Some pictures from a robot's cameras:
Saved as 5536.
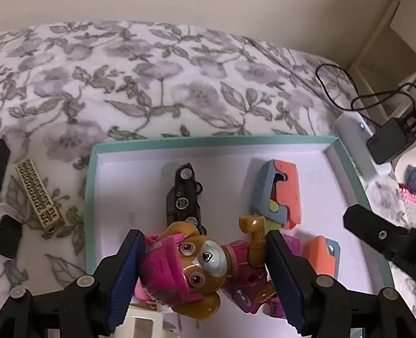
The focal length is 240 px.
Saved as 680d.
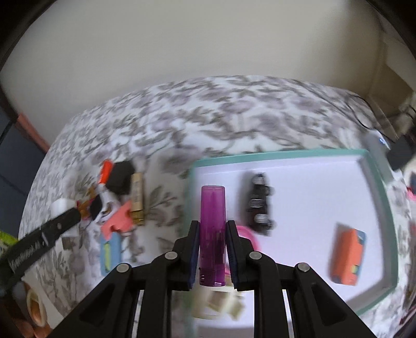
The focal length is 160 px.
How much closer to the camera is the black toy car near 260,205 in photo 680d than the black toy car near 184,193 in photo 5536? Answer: 3.5 centimeters
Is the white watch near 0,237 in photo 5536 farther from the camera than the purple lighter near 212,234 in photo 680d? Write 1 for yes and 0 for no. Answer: 1
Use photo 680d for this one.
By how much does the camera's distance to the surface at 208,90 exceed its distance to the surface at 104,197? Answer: about 15.2 centimeters
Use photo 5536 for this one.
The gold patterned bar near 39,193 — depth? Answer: about 18.1 centimeters
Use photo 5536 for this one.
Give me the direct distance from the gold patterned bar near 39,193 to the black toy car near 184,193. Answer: about 13.6 centimeters
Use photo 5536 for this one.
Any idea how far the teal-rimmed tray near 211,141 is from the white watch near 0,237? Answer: about 22.0 centimeters
